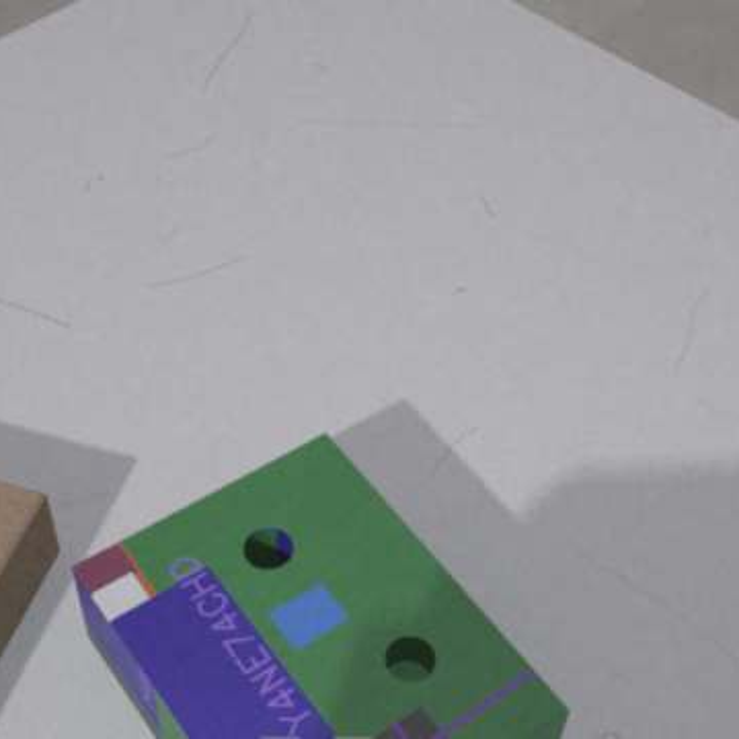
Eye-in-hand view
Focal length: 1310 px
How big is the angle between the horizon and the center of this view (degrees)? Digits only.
48
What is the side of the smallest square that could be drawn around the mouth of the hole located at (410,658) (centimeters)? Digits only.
0.8
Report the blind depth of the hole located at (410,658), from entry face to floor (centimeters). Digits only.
0.8
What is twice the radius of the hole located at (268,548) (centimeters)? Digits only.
0.9
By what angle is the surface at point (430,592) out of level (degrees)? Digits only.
0
